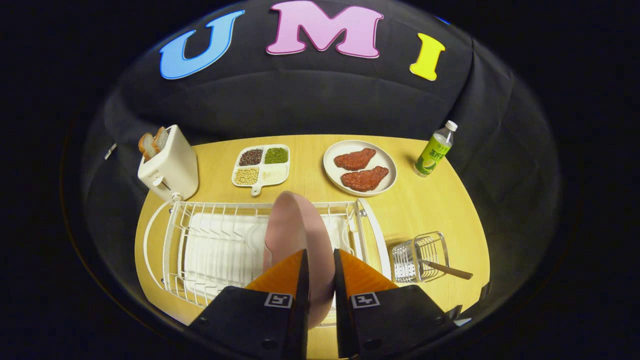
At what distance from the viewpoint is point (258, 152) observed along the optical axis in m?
0.451

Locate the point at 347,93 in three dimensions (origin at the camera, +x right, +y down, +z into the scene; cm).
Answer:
(7.8, -36.1, 46.6)

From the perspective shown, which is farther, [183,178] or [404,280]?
[183,178]

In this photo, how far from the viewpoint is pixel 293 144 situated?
0.502 m

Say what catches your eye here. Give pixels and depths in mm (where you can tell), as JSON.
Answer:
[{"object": "bottle", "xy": [433, 150], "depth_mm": 360}, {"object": "toaster", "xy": [169, 165]}, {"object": "bench", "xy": [415, 210], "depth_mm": 373}]

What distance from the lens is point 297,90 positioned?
0.431 metres

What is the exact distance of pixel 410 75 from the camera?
404 mm

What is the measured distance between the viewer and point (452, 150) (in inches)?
27.82

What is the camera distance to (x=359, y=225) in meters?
0.266

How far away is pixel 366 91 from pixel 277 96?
30.3 centimetres

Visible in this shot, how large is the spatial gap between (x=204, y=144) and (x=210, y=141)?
32 mm

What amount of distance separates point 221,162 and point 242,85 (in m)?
0.289

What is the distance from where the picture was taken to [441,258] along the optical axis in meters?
0.284

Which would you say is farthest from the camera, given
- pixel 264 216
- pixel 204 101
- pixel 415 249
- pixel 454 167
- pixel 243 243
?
pixel 454 167

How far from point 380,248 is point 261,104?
1.807ft

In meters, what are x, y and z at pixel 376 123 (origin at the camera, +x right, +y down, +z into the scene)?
(0.217, -0.298, 0.604)

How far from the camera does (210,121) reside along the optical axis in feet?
1.431

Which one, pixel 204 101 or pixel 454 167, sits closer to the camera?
pixel 204 101
